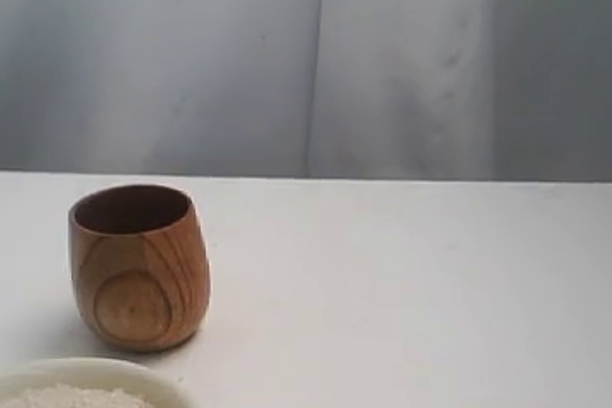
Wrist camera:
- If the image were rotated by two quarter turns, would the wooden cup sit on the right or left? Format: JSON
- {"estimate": "right"}
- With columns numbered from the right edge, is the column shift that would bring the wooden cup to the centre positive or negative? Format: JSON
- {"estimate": "negative"}
